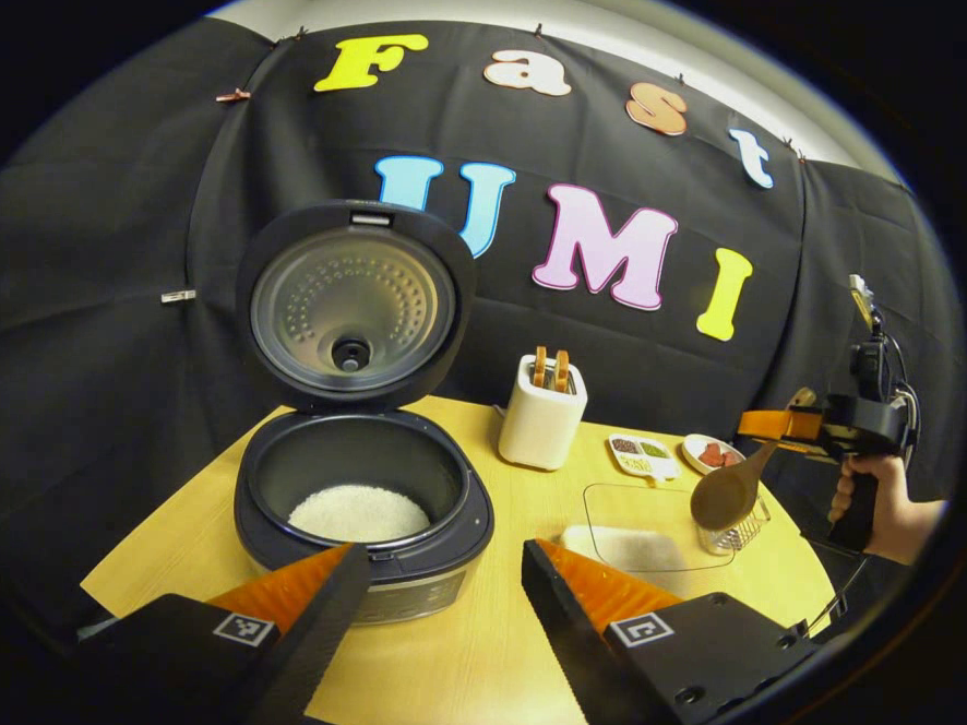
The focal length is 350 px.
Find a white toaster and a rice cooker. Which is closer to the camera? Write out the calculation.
White toaster: pixel (541, 415), depth: about 55.5 cm
Rice cooker: pixel (360, 535), depth: about 33.9 cm
Depths: 33.9 < 55.5
Closer: rice cooker
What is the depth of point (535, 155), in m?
0.644
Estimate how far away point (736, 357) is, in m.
0.769
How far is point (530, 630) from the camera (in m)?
0.279
